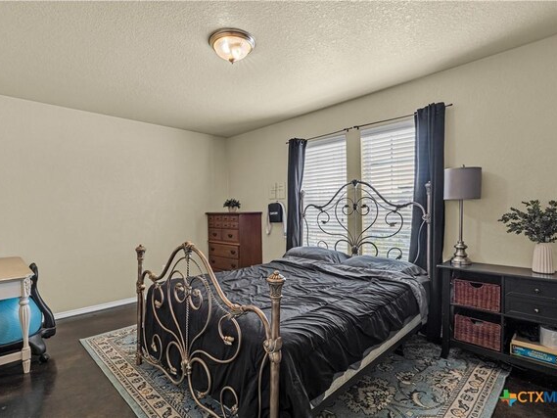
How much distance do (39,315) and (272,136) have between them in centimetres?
366

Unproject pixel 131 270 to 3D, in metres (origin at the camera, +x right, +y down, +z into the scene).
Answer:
(-2.16, 0.91, 4.46)

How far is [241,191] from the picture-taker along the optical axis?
214 inches

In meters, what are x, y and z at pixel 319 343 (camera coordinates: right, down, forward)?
(0.22, 0.74, 1.70)

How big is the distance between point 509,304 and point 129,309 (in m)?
4.21

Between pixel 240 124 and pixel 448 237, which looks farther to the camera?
pixel 240 124

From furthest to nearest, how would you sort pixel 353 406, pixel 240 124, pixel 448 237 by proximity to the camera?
pixel 240 124 > pixel 448 237 > pixel 353 406

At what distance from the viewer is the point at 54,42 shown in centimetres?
233

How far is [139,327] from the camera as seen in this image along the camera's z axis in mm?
2595

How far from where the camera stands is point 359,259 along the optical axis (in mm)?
3309

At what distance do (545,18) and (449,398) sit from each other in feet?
9.12

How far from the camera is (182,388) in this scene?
2243 millimetres

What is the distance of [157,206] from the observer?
15.6ft

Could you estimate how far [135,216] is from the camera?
178 inches

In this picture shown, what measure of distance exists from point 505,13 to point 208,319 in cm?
289

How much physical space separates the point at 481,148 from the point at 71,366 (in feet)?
13.5

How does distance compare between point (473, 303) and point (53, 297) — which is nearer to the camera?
point (473, 303)

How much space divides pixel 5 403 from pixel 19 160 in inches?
105

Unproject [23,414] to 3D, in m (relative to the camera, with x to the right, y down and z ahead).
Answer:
(-1.70, 1.37, 2.00)

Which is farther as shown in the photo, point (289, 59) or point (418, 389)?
point (289, 59)

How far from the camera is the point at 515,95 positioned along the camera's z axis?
2683mm

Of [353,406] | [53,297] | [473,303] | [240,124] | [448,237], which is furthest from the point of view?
[240,124]

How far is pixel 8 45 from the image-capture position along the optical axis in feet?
7.72
